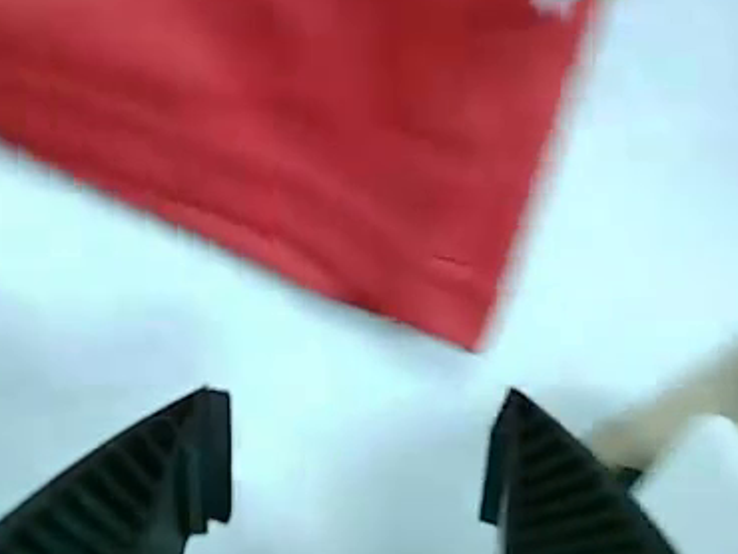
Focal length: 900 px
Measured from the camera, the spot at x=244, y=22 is one hundred ninety millimetres away.
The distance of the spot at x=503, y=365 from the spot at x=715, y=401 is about forty-eight millimetres.
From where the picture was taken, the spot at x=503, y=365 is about two hundred sixteen millimetres away.
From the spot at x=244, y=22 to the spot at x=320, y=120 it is twenty-six millimetres.
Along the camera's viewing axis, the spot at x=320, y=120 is one hundred ninety-seven millimetres out.
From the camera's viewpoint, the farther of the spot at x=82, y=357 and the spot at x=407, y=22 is the spot at x=82, y=357.
